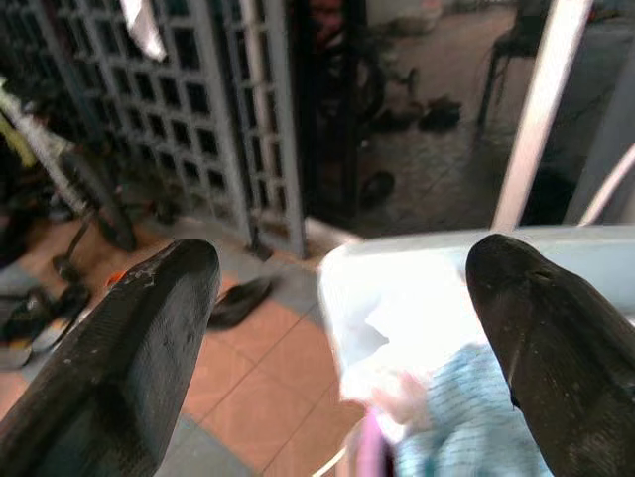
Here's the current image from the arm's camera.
I'm trying to figure out if the point at <603, 305> or the point at <289, 72> is closer to the camera. Which? Reply in plain English. -> The point at <603, 305> is closest.
Give me the depth of the point at <283, 432>. A rough figure will do. Reply in plain English. -> It's roughly 89 centimetres from the lens.
camera to the point at <228, 68> distance pls
A rough figure will do. Reply in plain English. -> Roughly 103 centimetres from the viewpoint.
